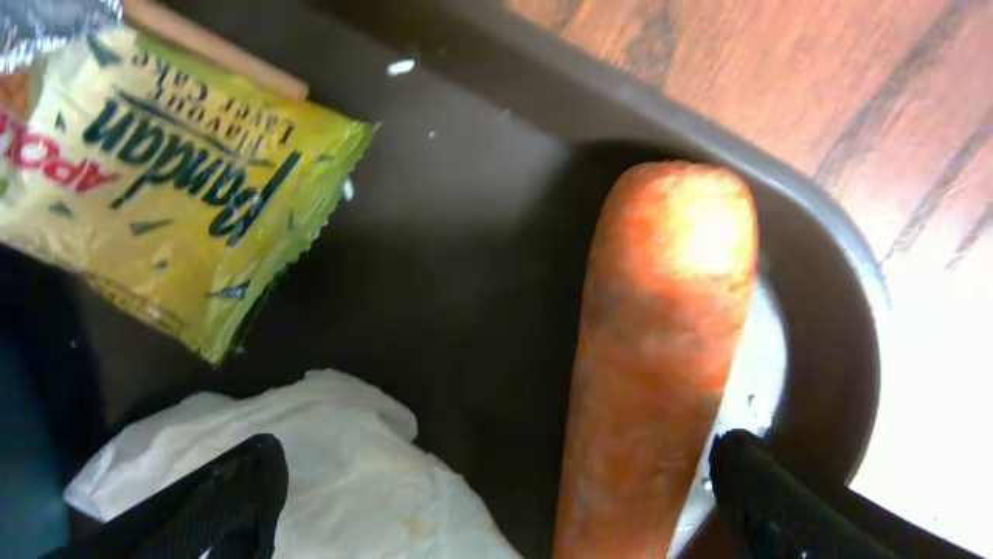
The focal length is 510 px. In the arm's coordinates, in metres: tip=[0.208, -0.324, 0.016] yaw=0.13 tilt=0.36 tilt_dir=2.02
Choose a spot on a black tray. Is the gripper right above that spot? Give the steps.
Black tray: at (425, 302)
Spot straight below the gripper: (506, 416)
Gap right in the image ≈ -0.019 m
Gap up in the image ≈ 0.027 m
Image right, in the arm's axes = (cos(yaw), sin(yaw)) = (cos(0.13), sin(0.13)) = (0.992, 0.130)
Image up, in the arm's axes = (-sin(yaw), cos(yaw)) = (-0.130, 0.992)
Move = gap right × image right + gap up × image up = -0.019 × (0.992, 0.130) + 0.027 × (-0.130, 0.992) = (-0.022, 0.024) m
Target = tip + move = (0.208, -0.324) + (-0.022, 0.024) = (0.186, -0.300) m
Length of the move = √((-0.022)² + 0.024²) = 0.033 m
Lined up (within 0.02 m)? 0.033 ≥ 0.02, so no
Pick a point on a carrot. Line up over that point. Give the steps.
Carrot: at (671, 272)
Spot straight below the gripper: (506, 416)
Gap right in the image ≈ 0.029 m
Gap up in the image ≈ 0.037 m
Image right, in the arm's axes = (cos(yaw), sin(yaw)) = (cos(0.13), sin(0.13)) = (0.992, 0.130)
Image up, in the arm's axes = (-sin(yaw), cos(yaw)) = (-0.130, 0.992)
Move = gap right × image right + gap up × image up = 0.029 × (0.992, 0.130) + 0.037 × (-0.130, 0.992) = (0.024, 0.040) m
Target = tip + move = (0.208, -0.324) + (0.024, 0.040) = (0.232, -0.284) m
Length of the move = √(0.024² + 0.040²) = 0.047 m
Lined up to begin with (within 0.02 m)? 0.047 ≥ 0.02, so no
